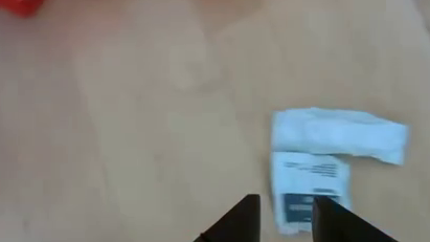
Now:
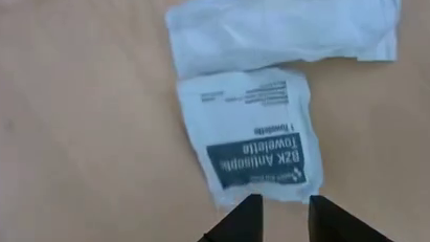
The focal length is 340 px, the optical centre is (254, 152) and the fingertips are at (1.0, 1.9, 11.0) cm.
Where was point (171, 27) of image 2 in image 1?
[275, 122]
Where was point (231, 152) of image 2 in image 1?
[297, 200]
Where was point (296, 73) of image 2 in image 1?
[344, 162]
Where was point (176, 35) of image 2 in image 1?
[277, 126]
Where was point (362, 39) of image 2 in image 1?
[384, 150]
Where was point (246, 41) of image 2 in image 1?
[317, 137]
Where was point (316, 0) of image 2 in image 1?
[361, 124]
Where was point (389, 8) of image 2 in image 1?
[401, 137]
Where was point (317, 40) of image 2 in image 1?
[358, 145]
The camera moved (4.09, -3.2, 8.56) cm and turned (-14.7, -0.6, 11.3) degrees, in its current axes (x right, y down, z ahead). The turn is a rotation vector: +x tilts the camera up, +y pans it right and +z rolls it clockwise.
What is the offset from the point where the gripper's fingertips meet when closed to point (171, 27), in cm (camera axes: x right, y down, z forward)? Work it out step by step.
Match in image 1: (275, 122)
Lens distortion: small
With the camera's turn undone = (275, 122) rotated by (14.7, 0.6, -11.3) degrees = (264, 26)
Shift in x = 264 - 171 = 93 px
Pixels from centre = 264 - 254 = 10 px
Depth = (focal length × move right - pixels from centre × move ahead) / shift = (340 × 4.09 - 10 × 8.56) / 93 = (1390.6 - 85.6) / 93 = 1305 / 93 = 14.0 cm
Right of the camera = (x - centre x) × depth / focal length = (171 - 254) × 14.0 / 340 = -3.4 cm
Down from the camera = (y - centre y) × depth / focal length = (27 - 152) × 14.0 / 340 = -5.1 cm
Offset = (right, down, depth) - fingertips = (-3.4, -5.1, 14.0) - (1.0, 1.9, 11.0) = (-4.4, -7.0, 3.0) cm
Between the fingers? no
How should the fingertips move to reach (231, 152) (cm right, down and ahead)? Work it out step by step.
Match in image 1: (297, 200)
Lens distortion: small
With the camera's turn undone = (297, 200) rotated by (14.7, 0.6, -11.3) degrees = (301, 103)
Shift in x = 301 - 231 = 70 px
Pixels from centre = 301 - 254 = 47 px
Depth = (focal length × move right - pixels from centre × move ahead) / shift = (340 × 4.09 - 47 × 8.56) / 70 = (1390.6 - 402.32) / 70 = 988.28 / 70 = 14.1 cm
Right of the camera = (x - centre x) × depth / focal length = (231 - 254) × 14.1 / 340 = -1.0 cm
Down from the camera = (y - centre y) × depth / focal length = (152 - 152) × 14.1 / 340 = 0.0 cm
Offset = (right, down, depth) - fingertips = (-1.0, 0.0, 14.1) - (1.0, 1.9, 11.0) = (-2.0, -1.9, 3.1) cm
Between the fingers? no
